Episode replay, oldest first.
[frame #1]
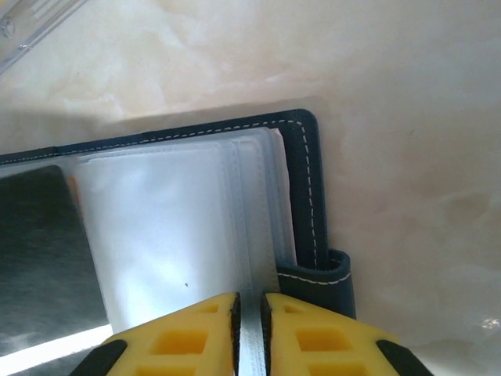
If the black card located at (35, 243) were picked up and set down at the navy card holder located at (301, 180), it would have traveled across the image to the right.
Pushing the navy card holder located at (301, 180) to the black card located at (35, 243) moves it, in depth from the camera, farther
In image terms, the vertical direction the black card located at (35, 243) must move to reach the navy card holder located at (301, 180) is up.
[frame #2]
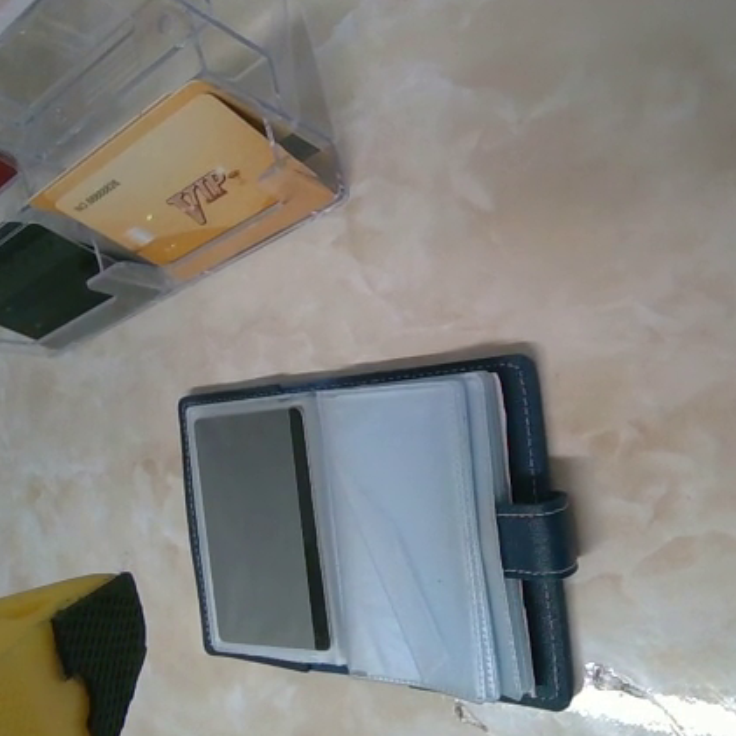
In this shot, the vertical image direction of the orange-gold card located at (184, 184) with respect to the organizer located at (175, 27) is down.
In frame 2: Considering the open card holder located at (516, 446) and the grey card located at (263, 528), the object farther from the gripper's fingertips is the grey card.
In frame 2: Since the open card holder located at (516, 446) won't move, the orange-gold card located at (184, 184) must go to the right in the image to meet it.
